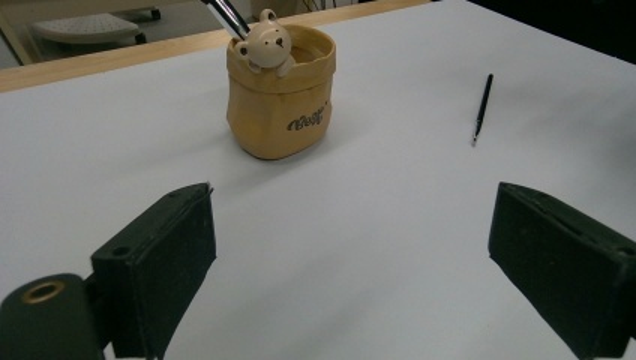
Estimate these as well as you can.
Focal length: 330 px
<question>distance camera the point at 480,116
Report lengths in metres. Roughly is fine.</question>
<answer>That's 0.32 m.</answer>
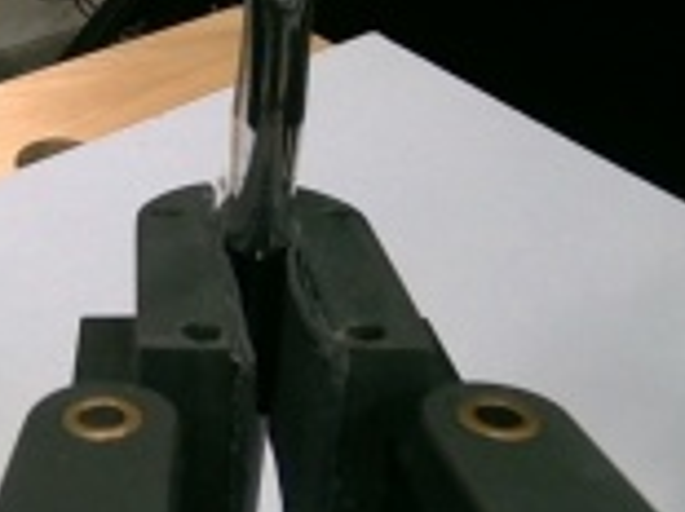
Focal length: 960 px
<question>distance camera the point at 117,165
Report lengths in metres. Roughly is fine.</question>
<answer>That's 0.47 m.</answer>
